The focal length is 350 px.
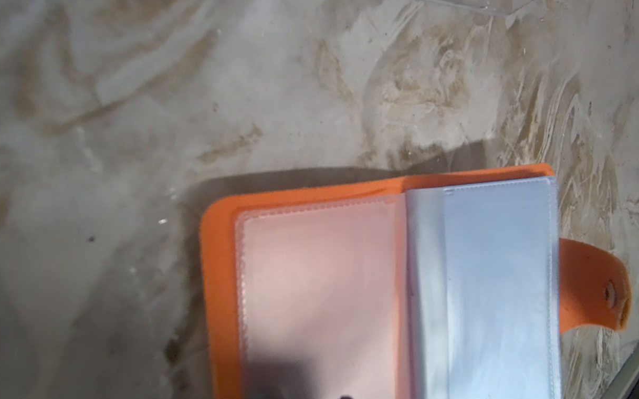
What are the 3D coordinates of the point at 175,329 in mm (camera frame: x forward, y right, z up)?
(81, -34, -29)

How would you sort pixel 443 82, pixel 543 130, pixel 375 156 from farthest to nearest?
pixel 543 130, pixel 443 82, pixel 375 156

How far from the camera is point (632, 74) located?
0.303 metres

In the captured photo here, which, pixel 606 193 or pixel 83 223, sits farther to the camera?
pixel 606 193

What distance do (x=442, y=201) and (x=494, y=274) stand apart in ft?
0.118

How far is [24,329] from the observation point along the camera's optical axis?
6.5 cm

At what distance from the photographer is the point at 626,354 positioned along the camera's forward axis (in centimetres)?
31.3

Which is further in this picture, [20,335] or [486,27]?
[486,27]

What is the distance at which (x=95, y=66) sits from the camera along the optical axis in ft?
0.241

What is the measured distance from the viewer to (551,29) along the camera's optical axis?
8.10 inches

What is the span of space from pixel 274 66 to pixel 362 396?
3.72 inches

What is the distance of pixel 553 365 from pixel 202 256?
0.150m

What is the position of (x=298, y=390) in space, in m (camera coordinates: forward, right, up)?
(0.094, -0.006, -0.049)

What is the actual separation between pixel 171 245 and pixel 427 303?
84mm

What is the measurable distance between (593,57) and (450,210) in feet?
0.683

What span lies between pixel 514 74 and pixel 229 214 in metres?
0.165

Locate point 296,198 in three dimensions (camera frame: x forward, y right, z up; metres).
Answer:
(0.090, -0.006, 0.000)

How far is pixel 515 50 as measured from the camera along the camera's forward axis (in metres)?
0.181

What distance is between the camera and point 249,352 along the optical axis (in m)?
0.086

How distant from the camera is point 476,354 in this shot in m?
0.128

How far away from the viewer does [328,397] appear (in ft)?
0.328

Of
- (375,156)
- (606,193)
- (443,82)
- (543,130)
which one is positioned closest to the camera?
(375,156)

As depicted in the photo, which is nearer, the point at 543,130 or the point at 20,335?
the point at 20,335
